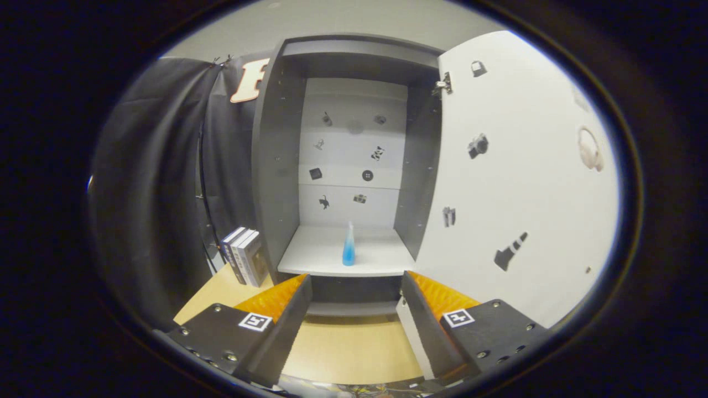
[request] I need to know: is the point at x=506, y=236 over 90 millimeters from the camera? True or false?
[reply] true
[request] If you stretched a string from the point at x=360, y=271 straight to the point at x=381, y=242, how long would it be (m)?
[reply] Just about 0.170 meters.
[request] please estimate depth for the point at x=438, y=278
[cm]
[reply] Somewhere near 31.4 centimeters.
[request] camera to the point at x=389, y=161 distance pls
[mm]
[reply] 603 millimeters from the camera.
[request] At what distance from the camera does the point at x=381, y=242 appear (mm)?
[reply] Estimated at 542 millimeters.
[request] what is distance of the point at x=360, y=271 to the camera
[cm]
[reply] Somewhere near 39.2 centimeters.
